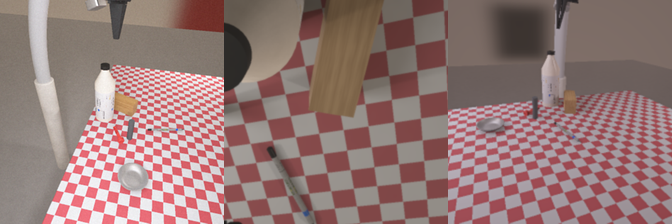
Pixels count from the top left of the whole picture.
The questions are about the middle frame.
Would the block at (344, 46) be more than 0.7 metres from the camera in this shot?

No

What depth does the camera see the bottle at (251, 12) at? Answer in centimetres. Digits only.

17.0

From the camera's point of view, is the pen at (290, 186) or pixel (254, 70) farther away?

pen at (290, 186)

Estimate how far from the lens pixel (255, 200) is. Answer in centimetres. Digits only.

44.8

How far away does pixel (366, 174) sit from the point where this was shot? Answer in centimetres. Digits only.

43.6

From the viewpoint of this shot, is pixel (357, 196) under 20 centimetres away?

No

